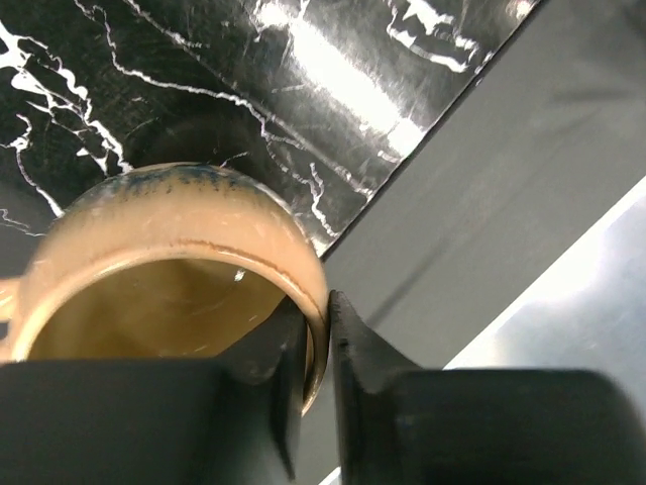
Query: What is the distance between the surface at x=556, y=253 and the tan mug at x=172, y=253, measured point to point?
Result: about 23.0 cm
Query: Tell me the distance from the viewpoint to the tan mug at x=172, y=253.
Result: about 9.8 cm
Query: checking depth order, the surface at x=68, y=416 or the surface at x=301, y=408 nearer the camera?
Result: the surface at x=68, y=416
Query: Please tell me whether the surface at x=556, y=253 or the surface at x=441, y=167 is farther from the camera.
Result: the surface at x=556, y=253
